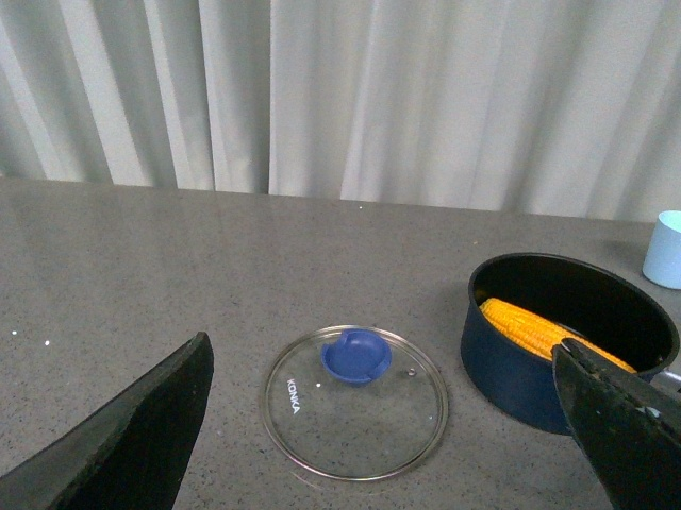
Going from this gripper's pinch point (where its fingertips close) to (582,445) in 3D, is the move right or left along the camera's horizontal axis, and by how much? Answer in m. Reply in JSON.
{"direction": "right", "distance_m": 0.043}

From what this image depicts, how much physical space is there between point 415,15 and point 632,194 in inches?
18.49

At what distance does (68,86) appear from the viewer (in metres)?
0.725

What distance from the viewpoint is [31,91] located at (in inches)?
27.20

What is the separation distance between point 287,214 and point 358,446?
448mm

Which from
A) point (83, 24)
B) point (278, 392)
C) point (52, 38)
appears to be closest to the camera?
point (278, 392)

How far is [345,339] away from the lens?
376mm

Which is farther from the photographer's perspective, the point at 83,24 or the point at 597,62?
the point at 83,24

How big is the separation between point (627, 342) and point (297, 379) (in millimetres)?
314

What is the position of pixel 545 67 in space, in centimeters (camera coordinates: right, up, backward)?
(30.0, 28.2, -61.3)

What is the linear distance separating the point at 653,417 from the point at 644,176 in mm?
783

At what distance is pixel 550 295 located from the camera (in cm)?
45.9

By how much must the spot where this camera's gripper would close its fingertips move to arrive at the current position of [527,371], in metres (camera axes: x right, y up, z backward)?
(0.141, -0.067, -0.235)

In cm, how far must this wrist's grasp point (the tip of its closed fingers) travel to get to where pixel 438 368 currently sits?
34.2

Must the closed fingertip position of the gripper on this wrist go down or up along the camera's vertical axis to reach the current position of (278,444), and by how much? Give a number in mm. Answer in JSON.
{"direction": "down", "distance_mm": 127}

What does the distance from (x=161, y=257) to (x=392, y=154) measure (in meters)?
0.401

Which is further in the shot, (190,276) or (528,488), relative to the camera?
(190,276)

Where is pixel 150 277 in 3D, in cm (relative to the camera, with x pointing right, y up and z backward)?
(-24.5, -2.2, -54.9)

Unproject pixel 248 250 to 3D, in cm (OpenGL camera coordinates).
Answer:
(-13.0, 1.6, -61.0)

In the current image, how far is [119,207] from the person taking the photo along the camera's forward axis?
2.382ft

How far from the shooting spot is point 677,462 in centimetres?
6.7

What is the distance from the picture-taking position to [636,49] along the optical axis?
567 mm

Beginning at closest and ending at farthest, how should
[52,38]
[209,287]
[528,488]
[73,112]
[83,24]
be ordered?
[528,488] < [209,287] < [83,24] < [52,38] < [73,112]

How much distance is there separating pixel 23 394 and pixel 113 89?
19.75 inches

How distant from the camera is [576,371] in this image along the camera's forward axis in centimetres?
9.0

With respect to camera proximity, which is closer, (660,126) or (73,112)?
(660,126)

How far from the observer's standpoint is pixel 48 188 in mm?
790
